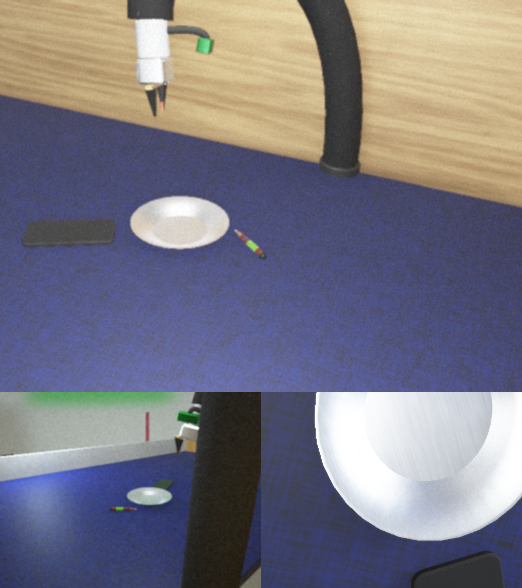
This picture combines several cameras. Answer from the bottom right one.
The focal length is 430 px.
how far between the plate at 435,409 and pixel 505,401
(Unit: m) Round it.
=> ~0.05 metres
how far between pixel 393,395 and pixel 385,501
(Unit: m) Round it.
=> ~0.07 metres
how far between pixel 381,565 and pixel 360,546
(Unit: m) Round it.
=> ~0.02 metres
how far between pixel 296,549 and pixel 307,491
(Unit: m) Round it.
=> ~0.04 metres
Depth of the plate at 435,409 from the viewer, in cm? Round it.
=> Roughly 30 centimetres.
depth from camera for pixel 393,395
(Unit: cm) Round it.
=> 28 centimetres from the camera.
